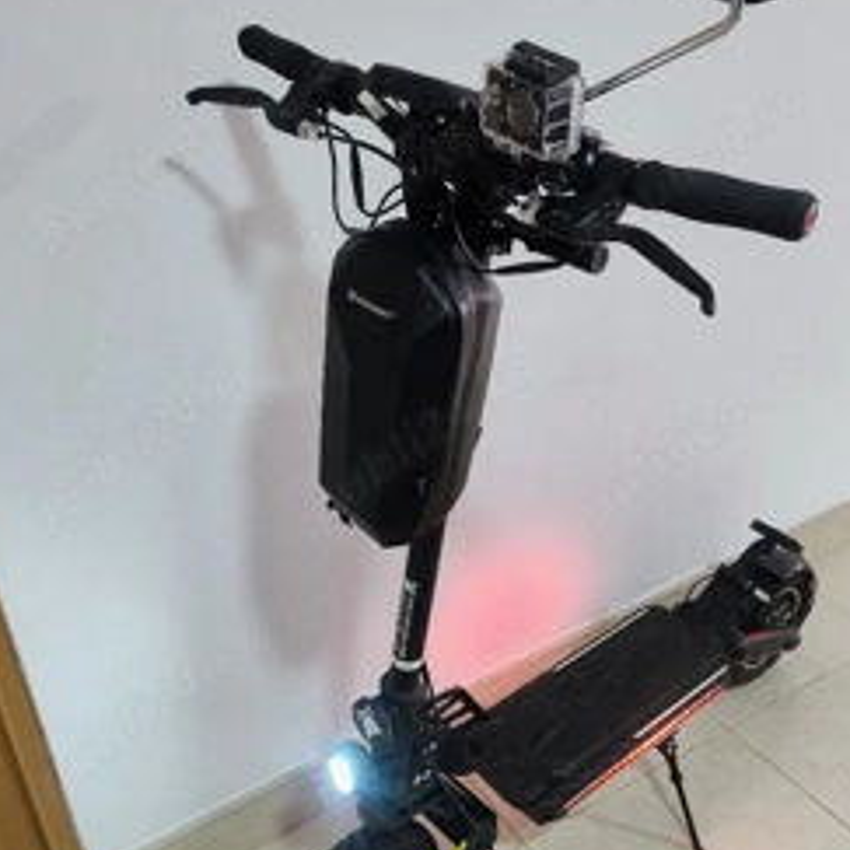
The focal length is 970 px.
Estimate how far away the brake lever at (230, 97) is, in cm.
89.0
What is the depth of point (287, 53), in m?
0.895
